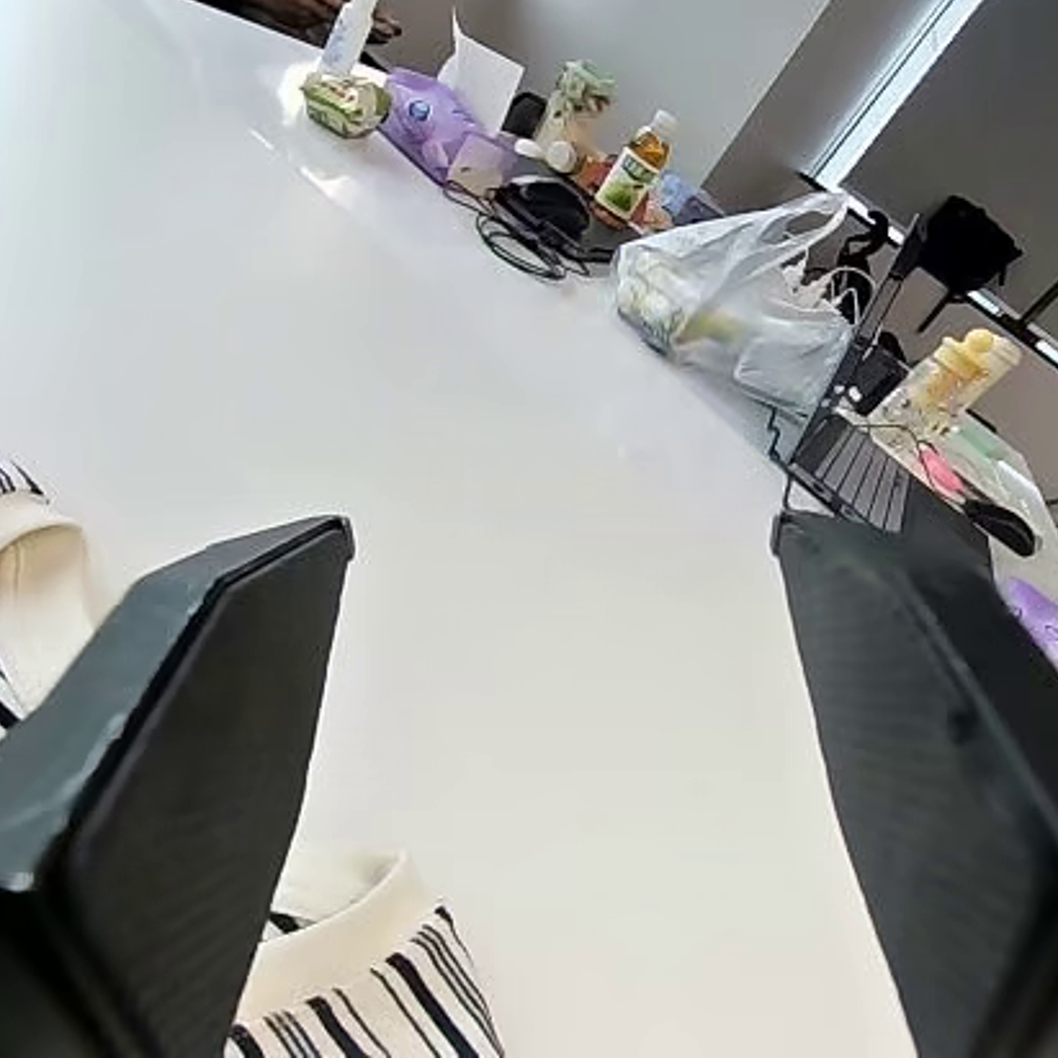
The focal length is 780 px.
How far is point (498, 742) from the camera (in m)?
0.286
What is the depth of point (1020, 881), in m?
0.056
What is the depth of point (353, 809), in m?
0.235
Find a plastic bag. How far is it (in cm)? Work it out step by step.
Pixel: (706, 292)
Opposite edges: (619, 308), (830, 304)
Size in the image = √((830 - 619)² + (308 - 304)²) = 211 px
Physical size ≈ 20.7 cm
Depth = focal length · physical size / size in the image = 780 · 20.7 / 211 = 76.5 cm
